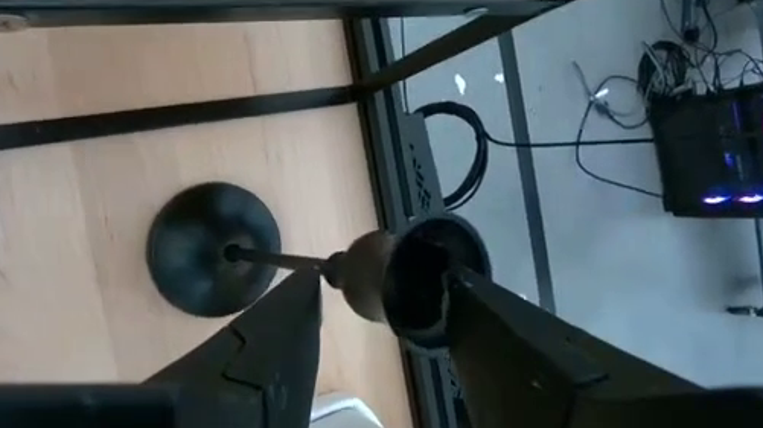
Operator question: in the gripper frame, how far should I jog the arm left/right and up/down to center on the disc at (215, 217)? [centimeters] 7.0 centimeters to the left, 4.0 centimeters down
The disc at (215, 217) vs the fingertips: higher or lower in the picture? Higher
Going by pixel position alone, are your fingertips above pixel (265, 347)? Yes
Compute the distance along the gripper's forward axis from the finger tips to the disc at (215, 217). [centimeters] About 13.6 centimeters
